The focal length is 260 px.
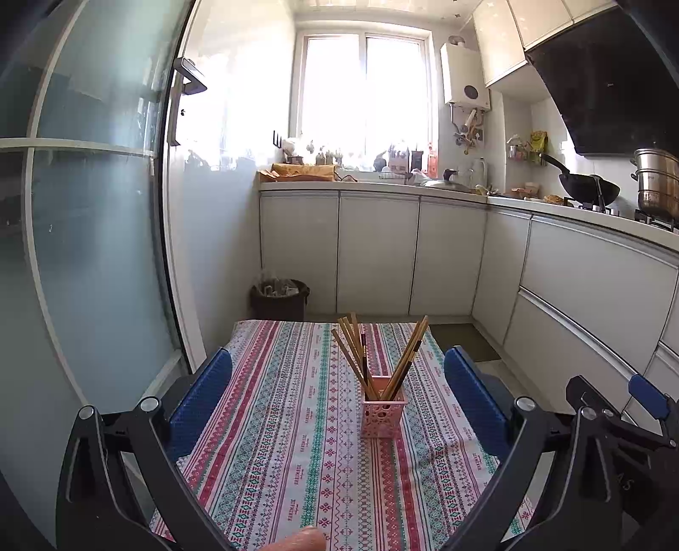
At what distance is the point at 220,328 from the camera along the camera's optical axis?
820 millimetres

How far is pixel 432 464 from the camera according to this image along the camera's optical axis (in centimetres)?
33.8

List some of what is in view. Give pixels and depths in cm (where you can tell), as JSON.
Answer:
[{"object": "pink perforated holder", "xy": [383, 412], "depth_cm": 38.7}, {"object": "dark bin", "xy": [280, 302], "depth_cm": 108.7}, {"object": "striped tablecloth", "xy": [297, 441], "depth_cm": 39.5}, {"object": "glass door", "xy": [93, 237]}]

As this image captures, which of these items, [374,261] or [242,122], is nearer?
[242,122]

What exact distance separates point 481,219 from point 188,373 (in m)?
1.401

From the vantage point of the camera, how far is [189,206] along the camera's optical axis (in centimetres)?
59.4

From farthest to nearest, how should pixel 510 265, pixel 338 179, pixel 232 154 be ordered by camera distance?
pixel 338 179 → pixel 510 265 → pixel 232 154

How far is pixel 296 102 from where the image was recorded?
1596 mm

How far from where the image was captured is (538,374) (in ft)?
2.446

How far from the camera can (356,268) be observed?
130.6 cm

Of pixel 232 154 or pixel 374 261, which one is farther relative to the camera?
pixel 374 261

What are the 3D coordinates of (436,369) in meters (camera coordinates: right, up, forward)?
(0.245, -0.230, 0.598)

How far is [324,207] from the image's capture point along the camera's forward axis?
1.213m

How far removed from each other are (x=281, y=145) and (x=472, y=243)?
130.9 cm

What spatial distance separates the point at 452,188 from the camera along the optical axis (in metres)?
1.287

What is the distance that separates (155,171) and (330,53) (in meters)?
1.979

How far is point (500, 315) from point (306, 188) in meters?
1.113

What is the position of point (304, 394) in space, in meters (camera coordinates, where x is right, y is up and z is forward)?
(-0.075, -0.249, 0.514)
